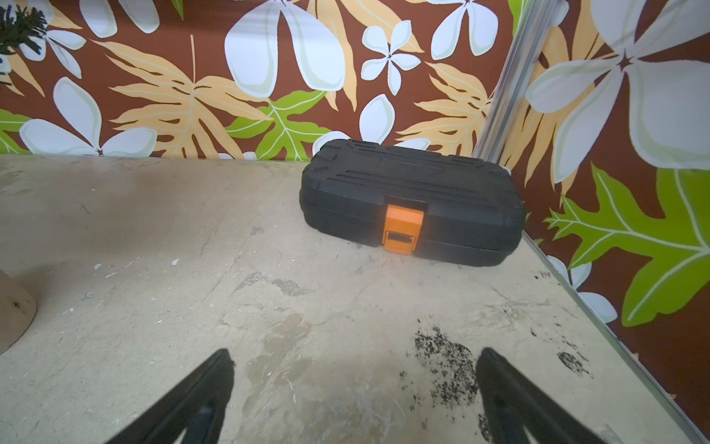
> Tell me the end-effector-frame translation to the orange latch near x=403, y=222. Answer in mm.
48 millimetres to the right; 26 millimetres down; 163 millimetres forward
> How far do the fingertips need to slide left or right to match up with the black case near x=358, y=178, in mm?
4 millimetres to the right
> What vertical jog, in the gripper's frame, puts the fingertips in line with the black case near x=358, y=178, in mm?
4 millimetres up
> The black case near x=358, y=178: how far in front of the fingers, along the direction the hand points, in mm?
207 millimetres
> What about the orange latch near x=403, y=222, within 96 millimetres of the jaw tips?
No
